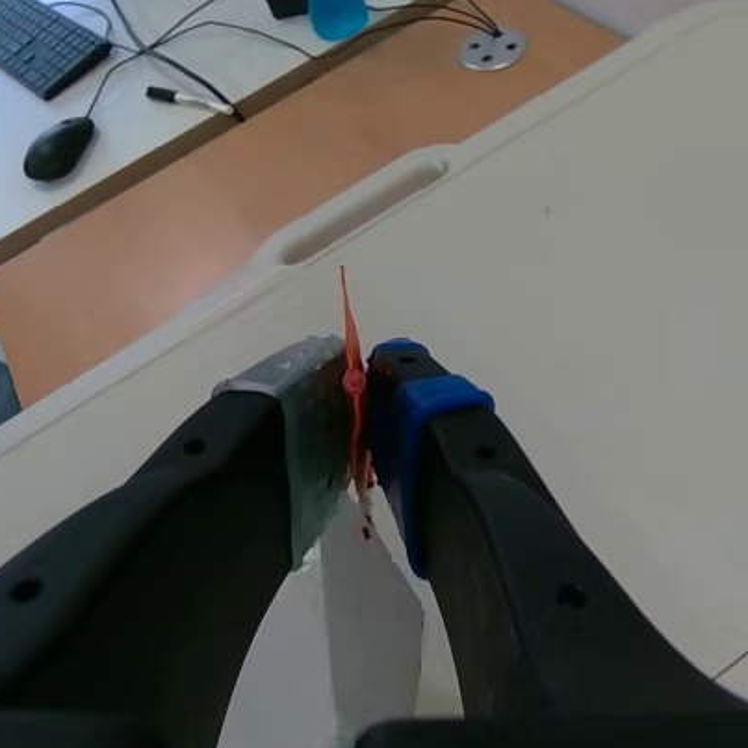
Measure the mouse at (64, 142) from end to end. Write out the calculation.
True size: about 9.8 cm
Opposite edges: (31, 176), (88, 119)
Size in pixels = sqrt((88 - 31)^2 + (176 - 119)^2) = 81 px
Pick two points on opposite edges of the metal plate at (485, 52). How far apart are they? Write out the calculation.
True size: about 7.4 cm
Opposite edges: (461, 49), (526, 49)
Size in pixels = 526 - 461 = 65 px
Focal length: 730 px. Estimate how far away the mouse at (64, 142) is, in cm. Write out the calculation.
Distance from the camera = focal length * true size / size in pixels = 730 * 9.8 / 81 = 88.3 cm
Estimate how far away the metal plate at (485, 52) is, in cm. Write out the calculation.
Distance from the camera = focal length * true size / size in pixels = 730 * 7.4 / 65 = 83.1 cm
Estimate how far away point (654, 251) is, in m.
0.328
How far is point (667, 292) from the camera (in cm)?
31.4
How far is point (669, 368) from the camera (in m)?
0.293
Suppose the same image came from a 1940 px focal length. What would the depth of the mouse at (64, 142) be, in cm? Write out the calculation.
Distance from the camera = focal length * true size / size in pixels = 1940 * 9.8 / 81 = 234.7 cm
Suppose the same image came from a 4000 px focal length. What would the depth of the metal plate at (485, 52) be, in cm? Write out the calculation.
Distance from the camera = focal length * true size / size in pixels = 4000 * 7.4 / 65 = 455.4 cm
